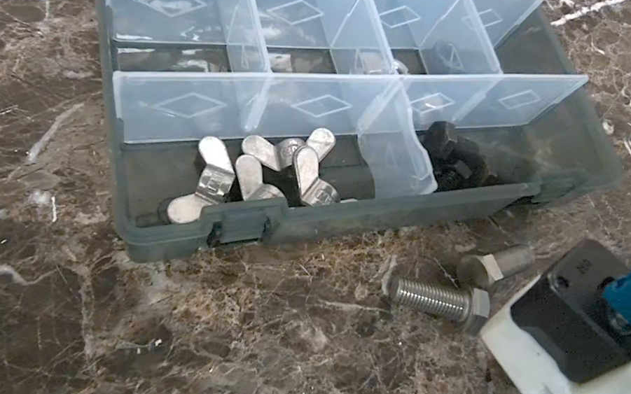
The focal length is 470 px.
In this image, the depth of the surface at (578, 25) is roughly 17.6 inches.
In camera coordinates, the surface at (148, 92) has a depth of 8.3 inches.
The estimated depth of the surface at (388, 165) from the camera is 10.7 inches.
